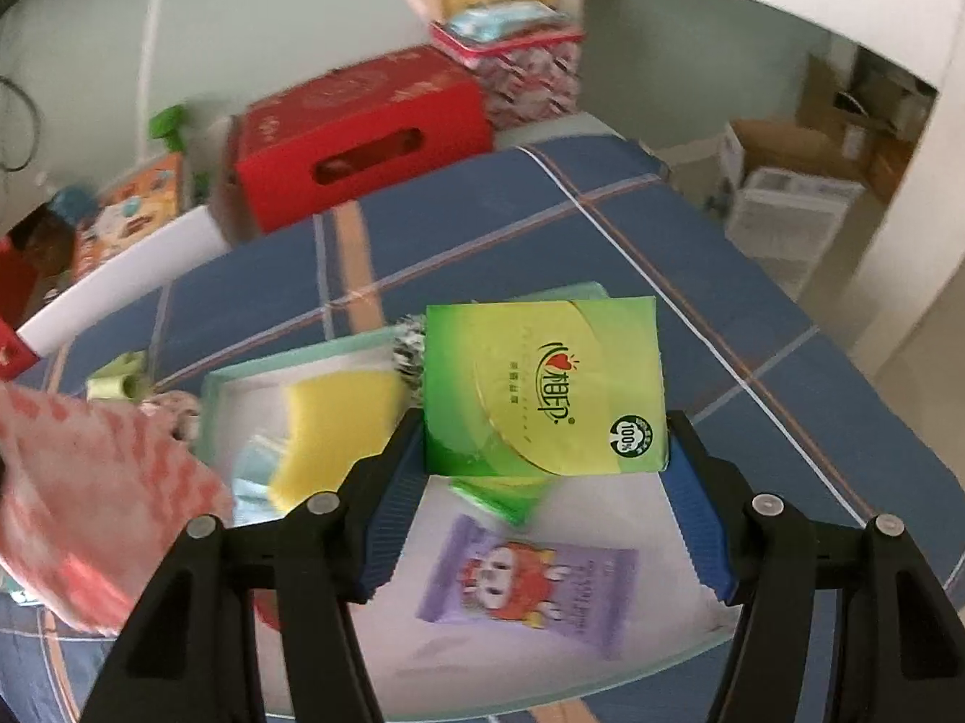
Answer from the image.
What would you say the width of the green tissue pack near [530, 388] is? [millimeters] 61 mm, roughly.
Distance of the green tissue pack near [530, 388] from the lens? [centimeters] It's about 10.9 cm away.
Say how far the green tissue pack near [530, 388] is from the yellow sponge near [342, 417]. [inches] Best guess: 6.5 in.
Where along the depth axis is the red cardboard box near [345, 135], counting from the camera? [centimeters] Its depth is about 48.3 cm.
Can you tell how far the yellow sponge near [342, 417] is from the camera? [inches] Close to 8.8 in.
